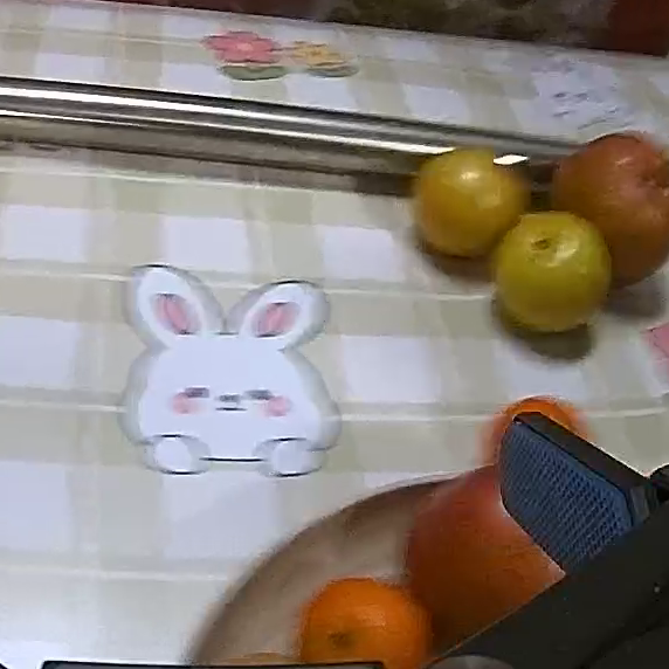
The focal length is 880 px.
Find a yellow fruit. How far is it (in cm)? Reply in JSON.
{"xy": [468, 200], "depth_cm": 32.2}
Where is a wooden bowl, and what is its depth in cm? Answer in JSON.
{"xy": [364, 538], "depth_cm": 22.4}
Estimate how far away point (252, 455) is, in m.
0.260
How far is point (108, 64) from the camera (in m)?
0.418
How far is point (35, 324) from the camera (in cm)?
28.9
